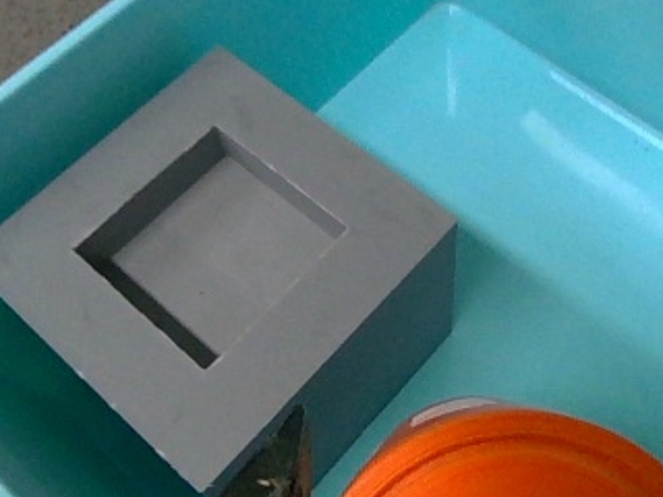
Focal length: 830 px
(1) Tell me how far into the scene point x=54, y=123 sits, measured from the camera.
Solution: Approx. 23.3 centimetres.
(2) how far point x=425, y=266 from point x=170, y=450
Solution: Approx. 7.6 centimetres.
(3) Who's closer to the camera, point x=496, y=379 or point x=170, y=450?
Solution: Point x=170, y=450.
